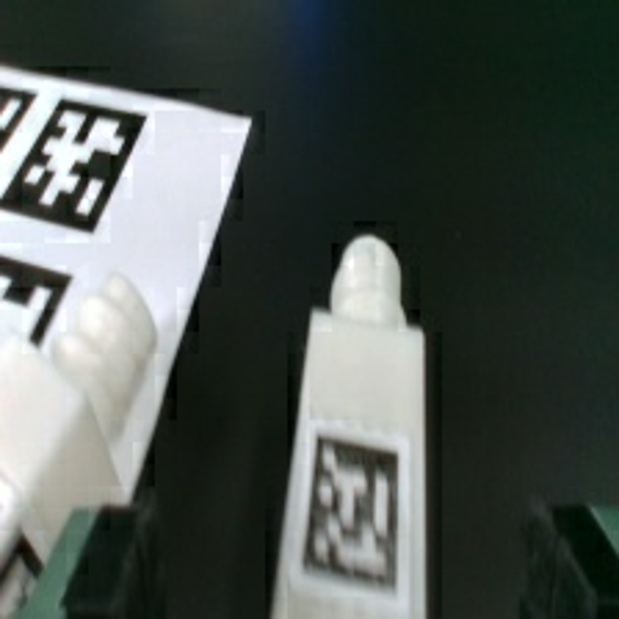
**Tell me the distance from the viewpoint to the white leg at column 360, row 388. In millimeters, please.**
110

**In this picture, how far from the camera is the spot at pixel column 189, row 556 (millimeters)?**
125

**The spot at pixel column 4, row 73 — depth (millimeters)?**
232

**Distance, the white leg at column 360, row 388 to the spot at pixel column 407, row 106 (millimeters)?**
127

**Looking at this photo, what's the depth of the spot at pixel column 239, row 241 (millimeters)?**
177

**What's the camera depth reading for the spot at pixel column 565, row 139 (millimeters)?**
200

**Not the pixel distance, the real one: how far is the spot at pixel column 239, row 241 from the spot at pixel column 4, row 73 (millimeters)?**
155

